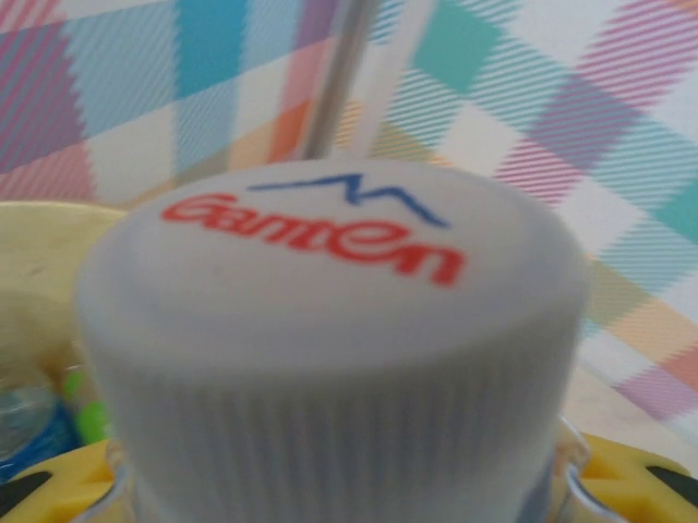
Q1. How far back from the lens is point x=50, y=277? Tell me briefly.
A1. In camera coordinates, point x=50, y=277 has a depth of 25.0 centimetres.

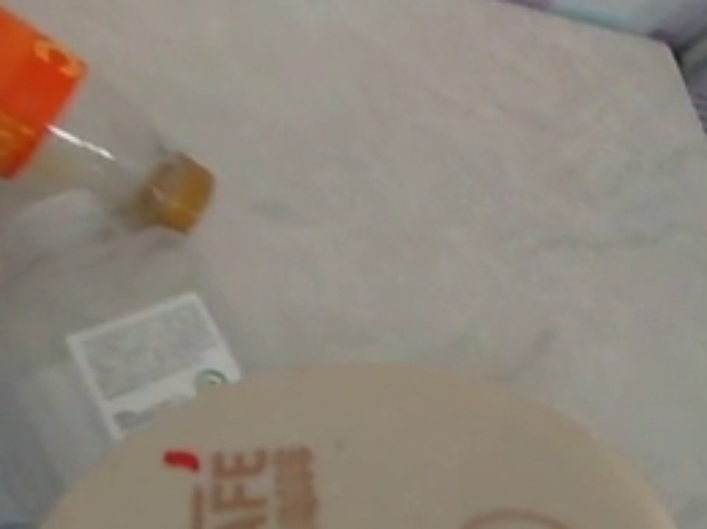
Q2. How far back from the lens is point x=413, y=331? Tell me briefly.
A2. In camera coordinates, point x=413, y=331 has a depth of 55.0 centimetres.

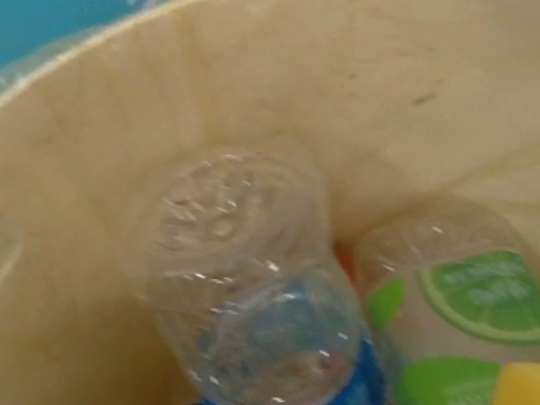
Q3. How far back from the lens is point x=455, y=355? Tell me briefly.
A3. In camera coordinates, point x=455, y=355 has a depth of 20.8 centimetres.

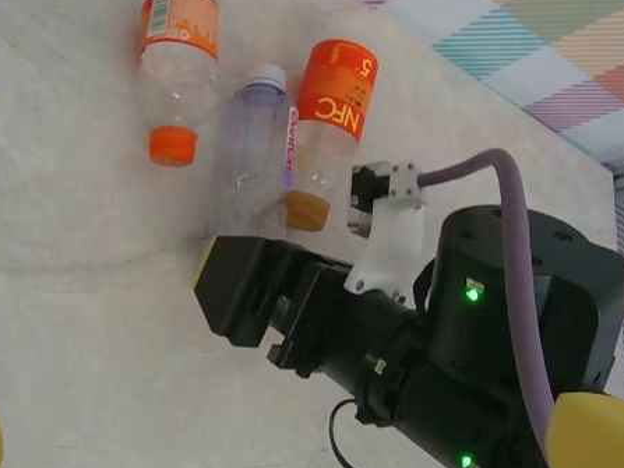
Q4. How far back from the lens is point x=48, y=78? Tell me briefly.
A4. In camera coordinates, point x=48, y=78 has a depth of 34.1 centimetres.

